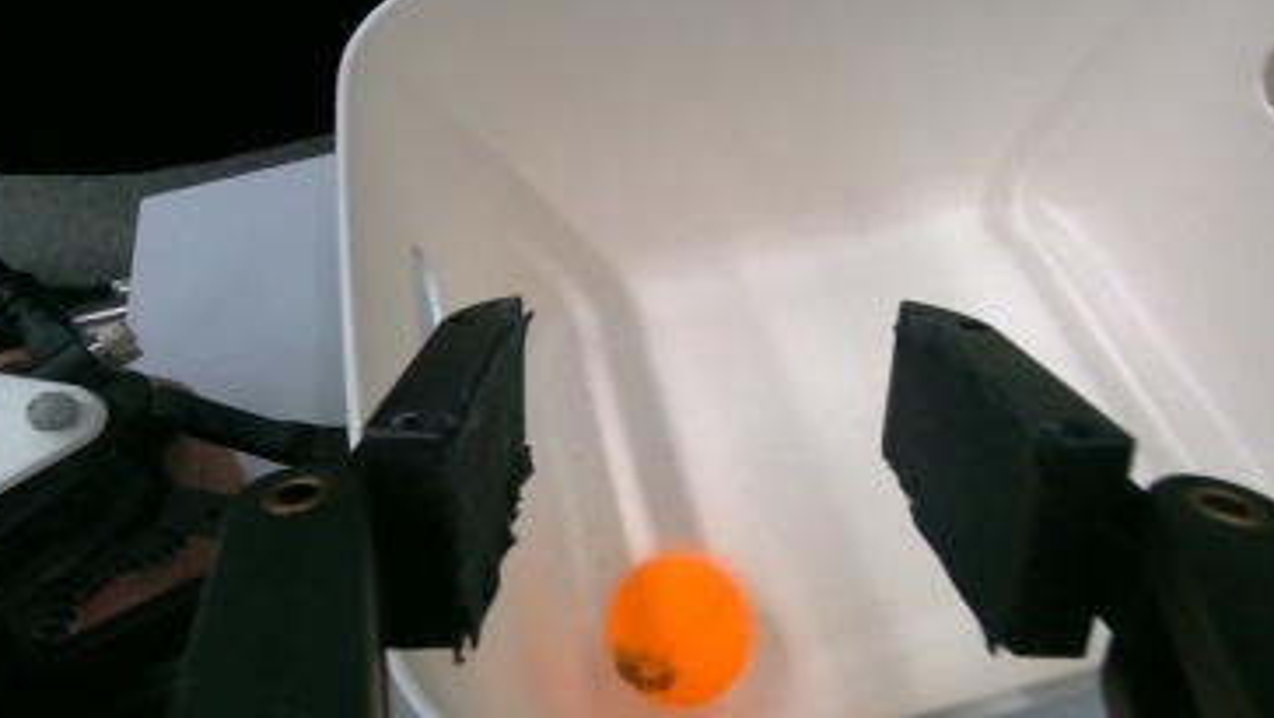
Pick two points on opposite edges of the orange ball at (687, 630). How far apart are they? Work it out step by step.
Actual size ≈ 4.5 cm
Opposite edges: (607, 630), (754, 630)
Size in the image = 754 − 607 = 147 px
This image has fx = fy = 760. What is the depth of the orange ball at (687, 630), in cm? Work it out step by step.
Distance from the camera = focal length × actual size ÷ size in the image = 760 × 4.5 ÷ 147 = 23.3 cm
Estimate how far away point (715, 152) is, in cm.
26.7
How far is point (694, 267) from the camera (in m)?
0.304
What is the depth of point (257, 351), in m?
0.304
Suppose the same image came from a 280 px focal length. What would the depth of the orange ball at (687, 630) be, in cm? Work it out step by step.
Distance from the camera = focal length × actual size ÷ size in the image = 280 × 4.5 ÷ 147 = 8.6 cm
